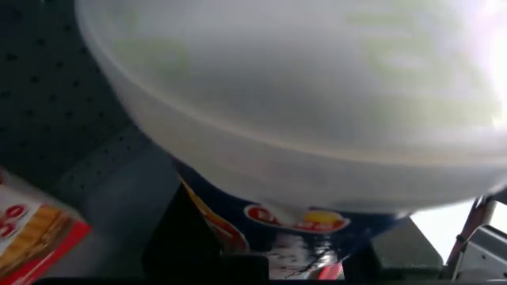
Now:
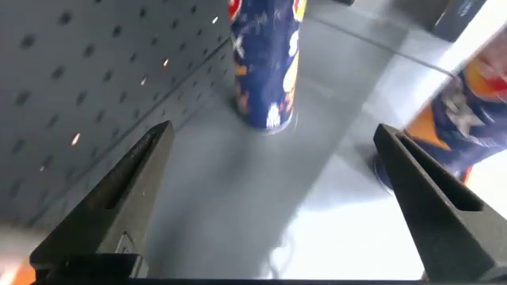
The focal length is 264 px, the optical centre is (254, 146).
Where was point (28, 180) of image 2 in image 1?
[46, 158]
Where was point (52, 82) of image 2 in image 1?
[68, 92]
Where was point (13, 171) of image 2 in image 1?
[37, 149]
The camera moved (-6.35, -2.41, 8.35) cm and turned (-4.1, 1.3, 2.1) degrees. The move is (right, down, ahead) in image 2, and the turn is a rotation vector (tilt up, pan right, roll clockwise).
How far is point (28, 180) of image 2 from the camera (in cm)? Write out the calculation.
In image 1: (46, 158)
Lens distortion: small
Without the rotation = (46, 158) rotated by (4.1, -1.3, -2.1) degrees = (37, 147)
Parallax in y = 147 - 180 = -33 px
Pixels from centre = 147 - 146 = 1 px
Depth = (focal length × move down - pixels from centre × move ahead) / parallax = (264 × (-2.41) - 1 × 8.35) / (-33) = (-636.24 - 8.35) / (-33) = -644.59 / (-33) = 19.5 cm
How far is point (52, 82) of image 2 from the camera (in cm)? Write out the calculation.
In image 1: (68, 92)
Lens distortion: small
Without the rotation = (68, 92) rotated by (4.1, -1.3, -2.1) degrees = (53, 78)
Parallax in y = 78 - 82 = -4 px, too small to triangulate
Depth ≈ 17.3 cm
